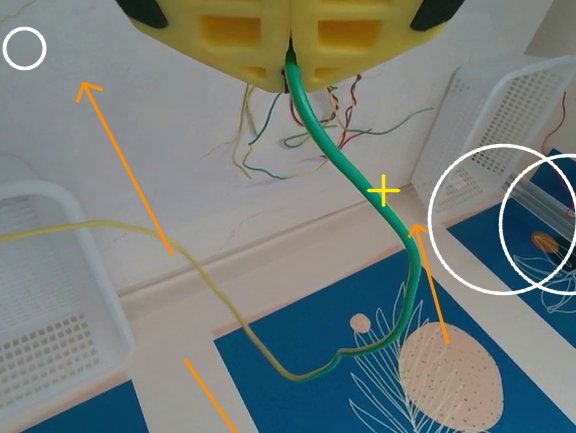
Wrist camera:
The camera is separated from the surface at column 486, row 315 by 69.0 centimetres.
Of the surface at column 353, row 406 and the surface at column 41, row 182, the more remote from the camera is the surface at column 353, row 406.
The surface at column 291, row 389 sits 56.3 centimetres from the camera.
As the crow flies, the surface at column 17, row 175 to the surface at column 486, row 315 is 72.4 centimetres.
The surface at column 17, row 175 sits 34.1 centimetres from the camera.
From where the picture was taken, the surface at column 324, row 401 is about 55.6 centimetres away.
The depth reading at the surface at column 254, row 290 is 67.3 centimetres.
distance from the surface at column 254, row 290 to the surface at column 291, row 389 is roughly 17.7 centimetres
